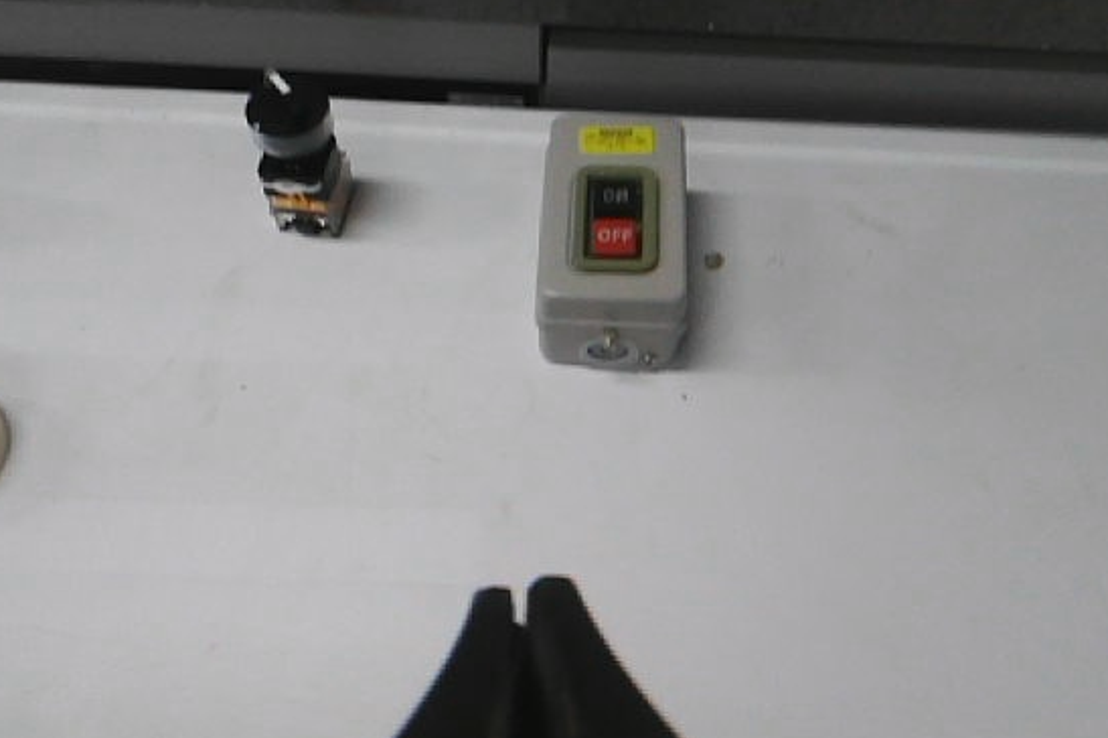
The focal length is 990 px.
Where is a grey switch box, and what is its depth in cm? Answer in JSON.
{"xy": [614, 268], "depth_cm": 37.7}
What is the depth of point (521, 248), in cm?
44.9
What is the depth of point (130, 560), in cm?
37.1
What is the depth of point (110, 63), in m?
0.509
